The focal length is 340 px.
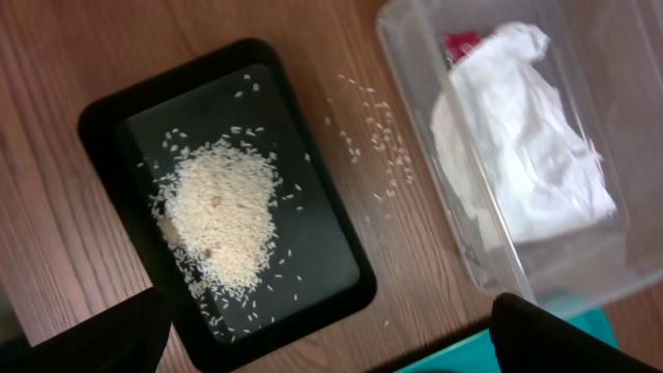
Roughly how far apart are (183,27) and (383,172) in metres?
0.247

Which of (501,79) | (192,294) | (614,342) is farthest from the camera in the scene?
(614,342)

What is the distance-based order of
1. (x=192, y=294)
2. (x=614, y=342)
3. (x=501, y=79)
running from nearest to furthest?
1. (x=501, y=79)
2. (x=192, y=294)
3. (x=614, y=342)

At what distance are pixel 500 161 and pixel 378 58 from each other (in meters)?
0.160

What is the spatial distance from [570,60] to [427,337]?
33.8 centimetres

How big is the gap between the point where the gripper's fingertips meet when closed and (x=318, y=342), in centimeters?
29.0

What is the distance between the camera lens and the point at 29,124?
322 mm

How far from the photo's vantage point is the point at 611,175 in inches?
14.52

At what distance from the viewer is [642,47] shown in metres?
0.372

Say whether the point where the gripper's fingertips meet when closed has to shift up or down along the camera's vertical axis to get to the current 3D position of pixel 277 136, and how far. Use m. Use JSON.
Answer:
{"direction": "up", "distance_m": 0.086}

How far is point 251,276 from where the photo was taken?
1.125 feet

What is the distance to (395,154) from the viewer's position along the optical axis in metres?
0.354

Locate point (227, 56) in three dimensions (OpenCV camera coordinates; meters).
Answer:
(-0.104, -0.130, 0.331)

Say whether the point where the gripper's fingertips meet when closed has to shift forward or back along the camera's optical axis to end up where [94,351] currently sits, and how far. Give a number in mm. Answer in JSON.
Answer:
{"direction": "back", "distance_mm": 29}

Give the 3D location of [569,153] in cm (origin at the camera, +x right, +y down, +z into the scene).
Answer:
(23.2, -3.3, 32.7)

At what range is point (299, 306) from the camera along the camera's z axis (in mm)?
350

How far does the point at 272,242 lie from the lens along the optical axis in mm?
344

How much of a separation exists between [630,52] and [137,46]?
0.525 meters

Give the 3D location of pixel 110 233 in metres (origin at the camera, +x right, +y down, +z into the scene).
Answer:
(-0.221, 0.046, 0.332)

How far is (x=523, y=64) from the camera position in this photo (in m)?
0.320

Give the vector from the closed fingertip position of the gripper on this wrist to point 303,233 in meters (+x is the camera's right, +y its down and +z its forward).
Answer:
(-0.030, 0.013, 0.252)

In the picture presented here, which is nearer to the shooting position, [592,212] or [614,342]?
[592,212]

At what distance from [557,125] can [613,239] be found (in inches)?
6.23

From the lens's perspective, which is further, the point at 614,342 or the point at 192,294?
the point at 614,342

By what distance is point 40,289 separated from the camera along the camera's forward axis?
0.328m

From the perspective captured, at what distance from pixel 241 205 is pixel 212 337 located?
138 millimetres

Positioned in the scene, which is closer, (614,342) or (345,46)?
(345,46)
